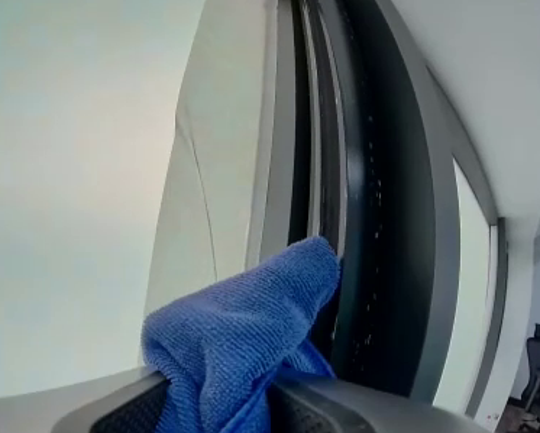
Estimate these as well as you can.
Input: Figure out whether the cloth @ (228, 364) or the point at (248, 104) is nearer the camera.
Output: cloth @ (228, 364)
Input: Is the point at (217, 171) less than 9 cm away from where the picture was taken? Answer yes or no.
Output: No
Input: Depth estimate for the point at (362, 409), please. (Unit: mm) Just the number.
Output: 51
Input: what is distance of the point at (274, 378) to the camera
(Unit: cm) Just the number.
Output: 7.1
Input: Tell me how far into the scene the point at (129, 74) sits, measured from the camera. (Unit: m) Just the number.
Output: 0.153
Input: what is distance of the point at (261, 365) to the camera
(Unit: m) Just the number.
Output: 0.068
